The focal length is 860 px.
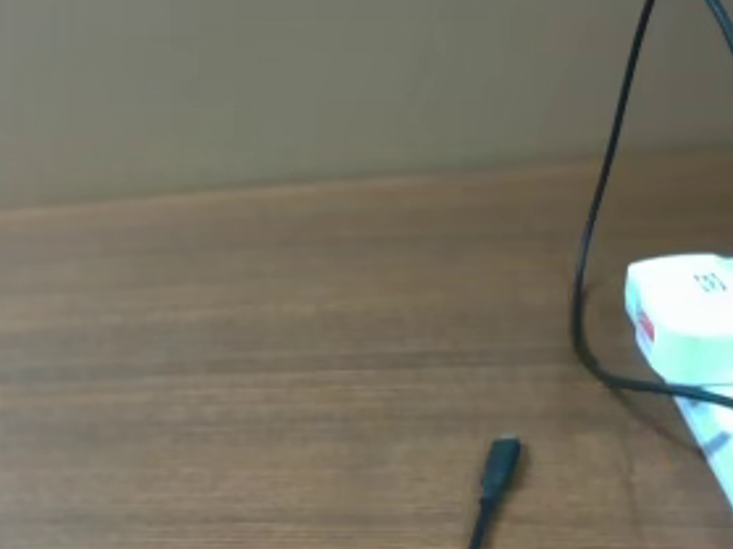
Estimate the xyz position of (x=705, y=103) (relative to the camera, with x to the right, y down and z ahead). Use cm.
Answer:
(22.7, -11.5, 58.7)

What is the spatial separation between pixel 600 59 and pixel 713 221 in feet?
0.457

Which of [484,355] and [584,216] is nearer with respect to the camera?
[484,355]

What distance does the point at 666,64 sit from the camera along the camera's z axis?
576mm

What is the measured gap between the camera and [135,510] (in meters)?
0.347

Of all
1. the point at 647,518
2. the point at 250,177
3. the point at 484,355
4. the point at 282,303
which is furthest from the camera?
the point at 250,177

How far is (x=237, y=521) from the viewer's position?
33.6cm

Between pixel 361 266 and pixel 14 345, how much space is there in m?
0.204

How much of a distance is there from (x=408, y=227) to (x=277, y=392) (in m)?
0.174

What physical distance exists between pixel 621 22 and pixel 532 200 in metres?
0.132

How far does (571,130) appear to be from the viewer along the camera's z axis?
60.0 centimetres

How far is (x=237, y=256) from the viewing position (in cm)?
53.1

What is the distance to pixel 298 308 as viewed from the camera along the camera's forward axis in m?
0.470

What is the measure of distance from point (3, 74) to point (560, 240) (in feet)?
1.313

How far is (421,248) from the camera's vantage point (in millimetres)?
516

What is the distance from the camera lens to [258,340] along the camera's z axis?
448 mm

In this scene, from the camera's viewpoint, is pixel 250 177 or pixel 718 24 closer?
pixel 718 24

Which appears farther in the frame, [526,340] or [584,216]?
[584,216]

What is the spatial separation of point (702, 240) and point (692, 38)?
159 mm

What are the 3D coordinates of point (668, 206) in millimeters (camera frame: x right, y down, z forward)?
(182, -41, 529)

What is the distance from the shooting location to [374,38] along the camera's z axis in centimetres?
57.1

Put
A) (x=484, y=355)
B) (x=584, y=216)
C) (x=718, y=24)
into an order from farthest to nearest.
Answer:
(x=718, y=24), (x=584, y=216), (x=484, y=355)

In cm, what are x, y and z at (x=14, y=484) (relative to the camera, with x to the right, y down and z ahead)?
(-15.6, 9.3, 36.7)
